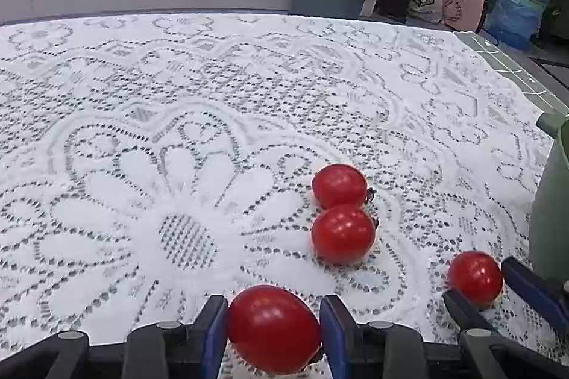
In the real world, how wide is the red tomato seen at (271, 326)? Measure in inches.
1.3 in.
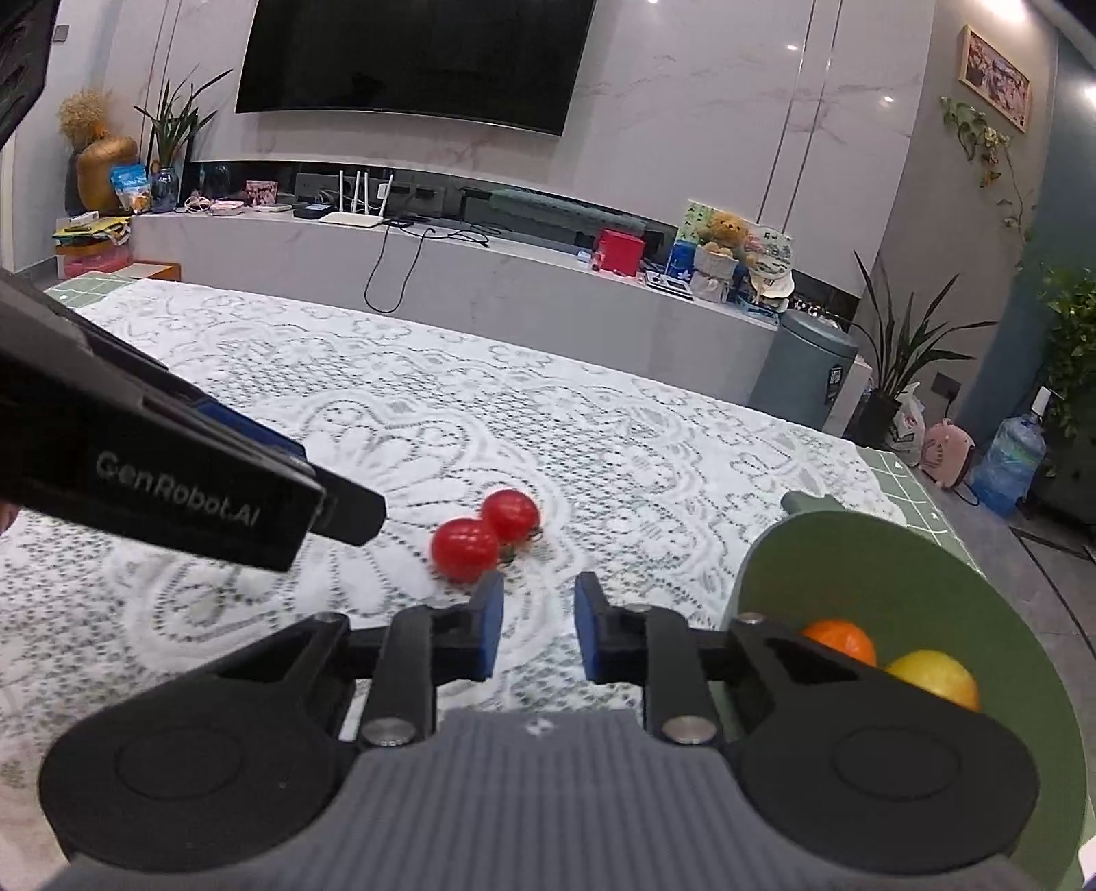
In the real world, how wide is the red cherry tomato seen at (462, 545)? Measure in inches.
1.2 in.
